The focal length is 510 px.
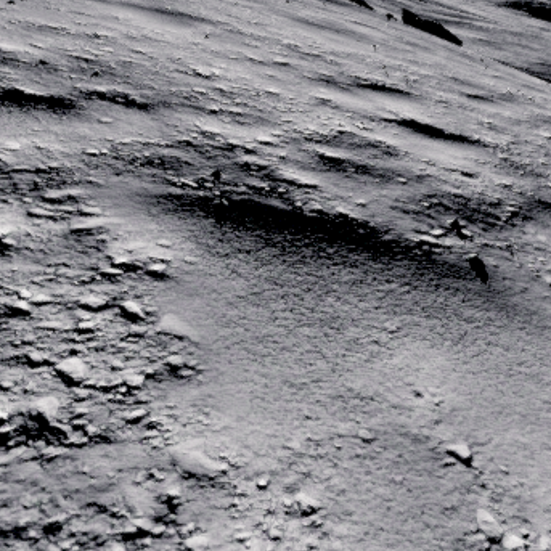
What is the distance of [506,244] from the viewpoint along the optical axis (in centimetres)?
193

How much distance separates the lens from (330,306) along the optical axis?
143cm

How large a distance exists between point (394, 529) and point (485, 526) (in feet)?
0.60

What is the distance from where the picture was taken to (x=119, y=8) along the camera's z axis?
4.51 m

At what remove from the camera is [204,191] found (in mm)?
1882

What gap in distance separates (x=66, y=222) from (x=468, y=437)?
1.21 metres

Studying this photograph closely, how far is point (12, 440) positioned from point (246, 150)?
1594 millimetres

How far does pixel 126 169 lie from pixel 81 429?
3.71 feet

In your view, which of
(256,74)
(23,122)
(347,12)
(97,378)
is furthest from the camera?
(347,12)

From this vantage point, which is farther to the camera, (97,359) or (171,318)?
(171,318)

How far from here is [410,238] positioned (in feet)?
6.11

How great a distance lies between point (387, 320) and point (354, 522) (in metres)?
0.61

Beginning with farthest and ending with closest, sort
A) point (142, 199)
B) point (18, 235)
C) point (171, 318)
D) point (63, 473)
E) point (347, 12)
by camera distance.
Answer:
1. point (347, 12)
2. point (142, 199)
3. point (18, 235)
4. point (171, 318)
5. point (63, 473)

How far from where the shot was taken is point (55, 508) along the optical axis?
35.1 inches

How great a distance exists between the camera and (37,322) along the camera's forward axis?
1.22 m

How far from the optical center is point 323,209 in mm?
1936

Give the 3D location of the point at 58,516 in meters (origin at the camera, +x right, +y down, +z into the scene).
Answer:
(-0.31, 0.36, 0.88)

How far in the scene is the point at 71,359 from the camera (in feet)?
3.76

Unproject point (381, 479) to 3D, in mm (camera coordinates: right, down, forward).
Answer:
(208, 387, 991)

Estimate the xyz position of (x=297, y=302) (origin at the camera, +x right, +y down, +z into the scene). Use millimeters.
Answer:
(70, 71, 1417)

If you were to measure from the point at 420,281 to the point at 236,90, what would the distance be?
6.54ft

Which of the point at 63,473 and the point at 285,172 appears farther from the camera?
the point at 285,172
